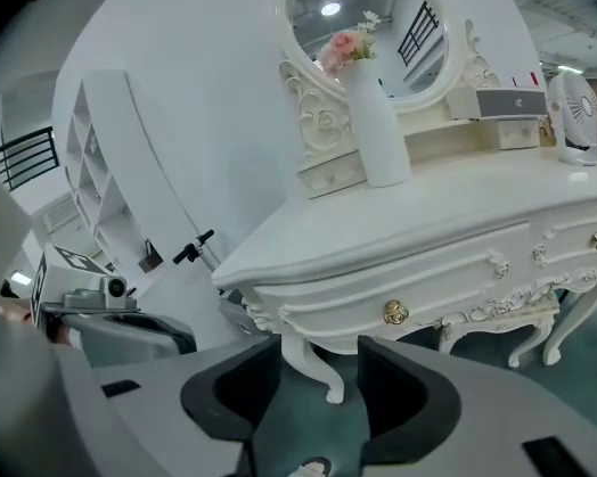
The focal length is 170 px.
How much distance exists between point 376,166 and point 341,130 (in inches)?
9.51

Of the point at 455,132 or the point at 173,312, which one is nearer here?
the point at 455,132

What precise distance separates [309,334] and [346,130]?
1.743 feet

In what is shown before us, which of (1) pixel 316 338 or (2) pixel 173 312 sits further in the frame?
(2) pixel 173 312

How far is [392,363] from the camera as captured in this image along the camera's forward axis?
0.06m

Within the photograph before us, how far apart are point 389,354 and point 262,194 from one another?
0.68m

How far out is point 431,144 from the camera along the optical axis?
33.1 cm

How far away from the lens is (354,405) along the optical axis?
52.8cm

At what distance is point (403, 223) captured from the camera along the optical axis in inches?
6.72

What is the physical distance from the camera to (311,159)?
52.3 centimetres

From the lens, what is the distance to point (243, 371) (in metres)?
0.07

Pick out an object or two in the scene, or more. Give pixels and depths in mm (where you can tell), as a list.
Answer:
- oval mirror [375,16]
- small gold knob [397,311]: 179 mm

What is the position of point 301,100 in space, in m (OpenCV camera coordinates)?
(0.001, -0.416, 0.448)

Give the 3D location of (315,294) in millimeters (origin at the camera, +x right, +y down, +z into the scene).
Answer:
(20, 68, 203)

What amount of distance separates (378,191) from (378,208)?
0.09 meters

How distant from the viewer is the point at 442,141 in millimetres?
318

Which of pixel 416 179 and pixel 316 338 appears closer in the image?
pixel 316 338

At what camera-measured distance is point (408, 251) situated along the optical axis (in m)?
0.16
